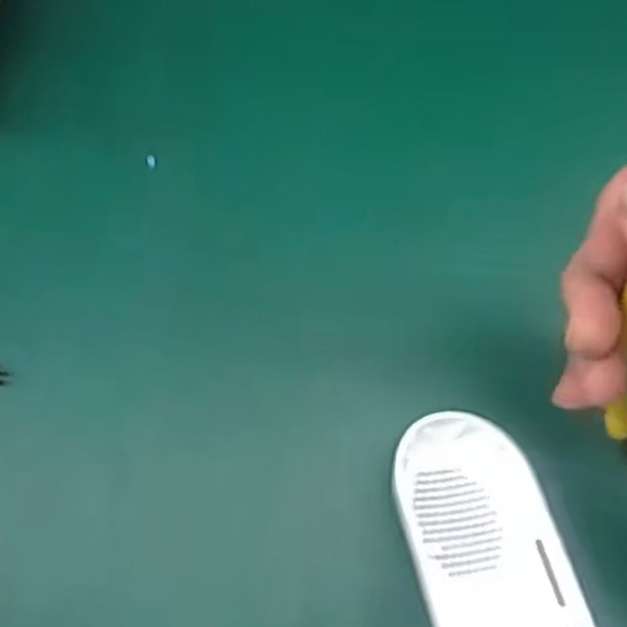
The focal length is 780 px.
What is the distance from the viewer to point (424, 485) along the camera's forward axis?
0.31 meters

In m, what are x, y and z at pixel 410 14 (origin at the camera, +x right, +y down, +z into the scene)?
(0.051, -0.161, 0.410)

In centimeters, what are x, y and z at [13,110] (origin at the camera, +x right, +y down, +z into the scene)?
(-14.8, -10.1, 35.9)

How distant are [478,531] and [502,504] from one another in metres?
0.01

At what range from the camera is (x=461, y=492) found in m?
0.32

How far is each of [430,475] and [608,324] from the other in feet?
0.32

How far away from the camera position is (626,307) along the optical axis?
256mm

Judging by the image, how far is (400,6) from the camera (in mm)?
410

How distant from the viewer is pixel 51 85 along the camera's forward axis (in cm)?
36.7

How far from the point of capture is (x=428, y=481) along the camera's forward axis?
0.32 metres

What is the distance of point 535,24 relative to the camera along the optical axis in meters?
0.40

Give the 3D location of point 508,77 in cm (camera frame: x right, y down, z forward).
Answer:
(9.6, -12.0, 39.6)

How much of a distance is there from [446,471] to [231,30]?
0.795 feet

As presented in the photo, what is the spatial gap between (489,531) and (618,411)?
0.215 ft

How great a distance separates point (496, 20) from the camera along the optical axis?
1.330 ft

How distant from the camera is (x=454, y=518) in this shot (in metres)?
0.31
